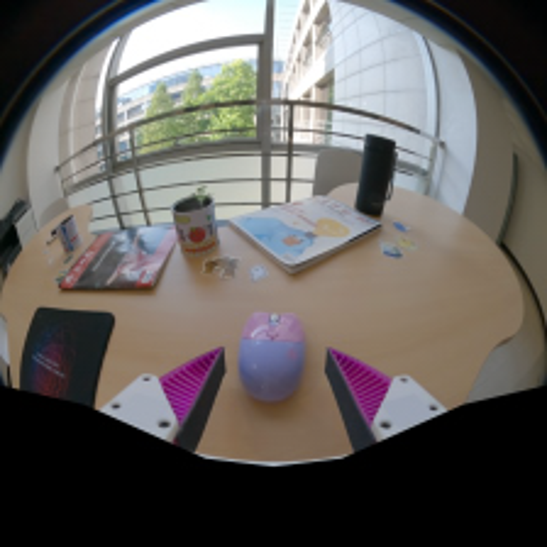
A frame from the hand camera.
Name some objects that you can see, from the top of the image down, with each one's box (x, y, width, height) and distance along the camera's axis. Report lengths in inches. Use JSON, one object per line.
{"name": "black cylindrical speaker", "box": [354, 134, 42, 81], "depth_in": 17.8}
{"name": "grey chair", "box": [313, 149, 48, 46], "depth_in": 43.2}
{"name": "potted plant", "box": [171, 186, 46, 70], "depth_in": 12.0}
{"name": "red magazine", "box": [59, 227, 117, 64], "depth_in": 13.3}
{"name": "blue sticker", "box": [381, 242, 22, 17], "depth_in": 14.9}
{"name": "white sticker", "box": [249, 264, 20, 17], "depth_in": 12.6}
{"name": "purple computer mouse", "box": [239, 313, 66, 90], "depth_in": 6.9}

